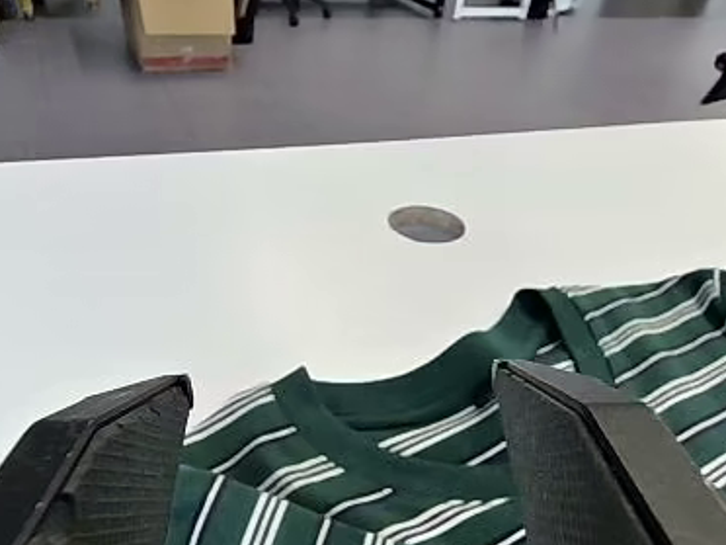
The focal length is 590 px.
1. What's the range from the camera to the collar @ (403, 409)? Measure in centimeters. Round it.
27 centimeters.
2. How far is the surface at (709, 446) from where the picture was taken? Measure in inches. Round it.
11 inches.
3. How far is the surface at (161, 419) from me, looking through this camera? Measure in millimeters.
88 millimeters.
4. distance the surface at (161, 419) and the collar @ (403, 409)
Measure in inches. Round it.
8 inches.
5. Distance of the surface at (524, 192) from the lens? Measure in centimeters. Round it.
48 centimeters.
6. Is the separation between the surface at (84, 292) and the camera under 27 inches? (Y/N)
Y.
